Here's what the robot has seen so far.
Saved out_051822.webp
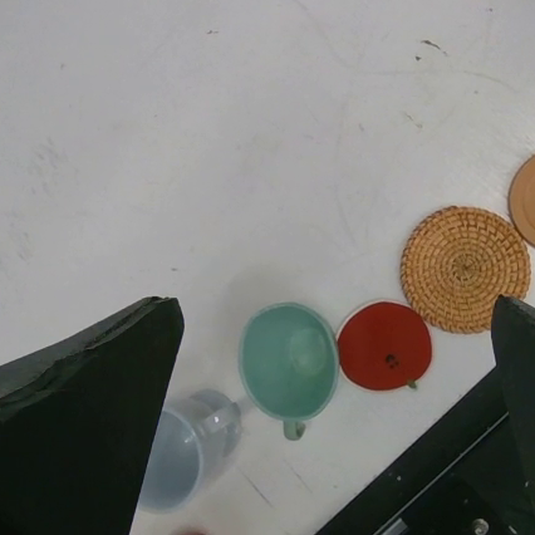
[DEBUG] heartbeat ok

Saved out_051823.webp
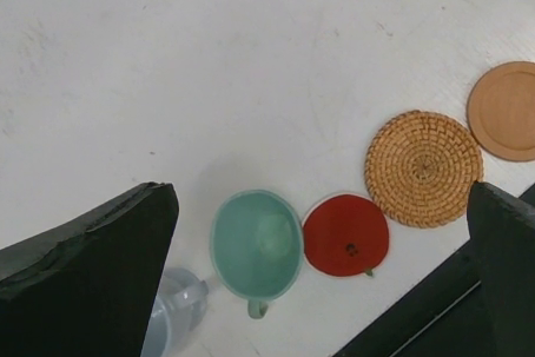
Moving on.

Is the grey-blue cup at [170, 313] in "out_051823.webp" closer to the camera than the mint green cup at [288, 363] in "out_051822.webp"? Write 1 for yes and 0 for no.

1

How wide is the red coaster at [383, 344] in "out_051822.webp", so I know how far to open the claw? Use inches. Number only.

3.3

